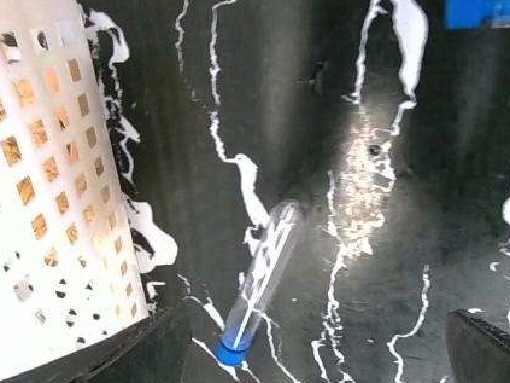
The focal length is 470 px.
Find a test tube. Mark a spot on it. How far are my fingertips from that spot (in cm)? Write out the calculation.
Where the fingertips would meet: pixel (316, 315), depth ≈ 14.9 cm
Test tube: pixel (281, 231), depth ≈ 17.9 cm
Forward = object depth - fingertip depth = 17.9 - 14.9 = 3.0 cm
Right of the fingertips ≈ -1.4 cm
Down from the fingertips ≈ -2.8 cm
Total distance = sqrt(forward^2 + right^2 + down^2) = sqrt(3.0^2 + (-1.4)^2 + (-2.8)^2) = 4.3 cm
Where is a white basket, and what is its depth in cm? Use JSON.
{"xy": [37, 279], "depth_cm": 14.6}
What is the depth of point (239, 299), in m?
0.203
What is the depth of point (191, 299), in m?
0.211
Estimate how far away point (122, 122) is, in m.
0.173
